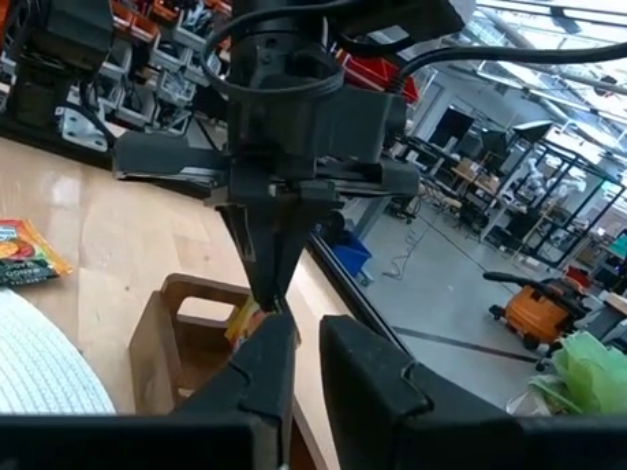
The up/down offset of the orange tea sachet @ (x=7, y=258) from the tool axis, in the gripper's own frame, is 5.7 cm down.
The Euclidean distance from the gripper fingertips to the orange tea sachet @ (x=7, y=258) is 26.7 cm.
